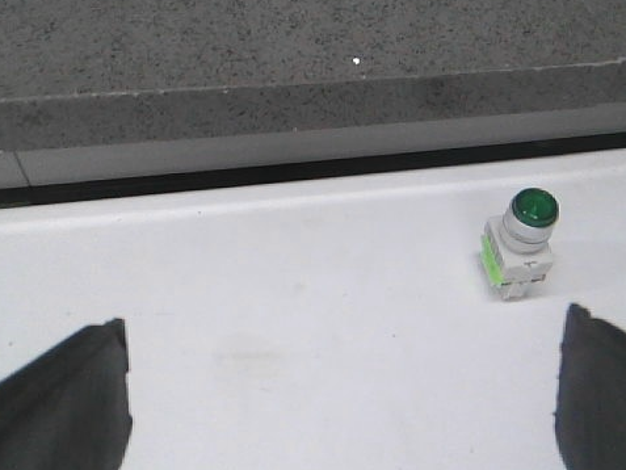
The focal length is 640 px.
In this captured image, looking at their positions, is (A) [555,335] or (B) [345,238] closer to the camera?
(A) [555,335]

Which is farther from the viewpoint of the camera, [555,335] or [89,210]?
[89,210]

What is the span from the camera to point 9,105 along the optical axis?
34.8 centimetres

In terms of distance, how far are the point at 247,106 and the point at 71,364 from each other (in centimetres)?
29.6

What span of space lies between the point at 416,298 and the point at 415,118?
11.3cm

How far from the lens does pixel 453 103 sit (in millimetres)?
395

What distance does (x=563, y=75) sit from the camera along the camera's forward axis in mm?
390

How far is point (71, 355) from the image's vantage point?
94mm

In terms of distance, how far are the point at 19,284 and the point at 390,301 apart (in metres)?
0.22

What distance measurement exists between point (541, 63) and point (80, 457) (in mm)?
365

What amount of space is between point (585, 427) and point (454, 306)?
304 mm

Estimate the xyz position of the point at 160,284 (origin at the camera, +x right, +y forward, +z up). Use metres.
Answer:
(-0.092, 0.396, -0.030)

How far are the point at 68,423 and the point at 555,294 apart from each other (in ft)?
1.20

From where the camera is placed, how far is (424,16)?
40.9cm

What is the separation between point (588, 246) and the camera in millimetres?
426

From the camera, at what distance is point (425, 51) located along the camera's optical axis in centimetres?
38.7

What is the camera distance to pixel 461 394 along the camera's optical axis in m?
0.36

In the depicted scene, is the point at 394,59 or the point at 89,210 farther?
the point at 89,210

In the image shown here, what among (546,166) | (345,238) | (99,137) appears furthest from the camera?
(546,166)

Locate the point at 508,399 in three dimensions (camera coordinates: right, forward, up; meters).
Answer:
(0.110, 0.362, -0.093)

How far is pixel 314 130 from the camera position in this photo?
0.41 metres

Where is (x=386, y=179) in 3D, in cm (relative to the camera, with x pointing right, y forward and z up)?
(5.2, 45.2, 4.0)

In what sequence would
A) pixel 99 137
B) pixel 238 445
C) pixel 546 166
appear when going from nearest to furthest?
pixel 238 445, pixel 99 137, pixel 546 166
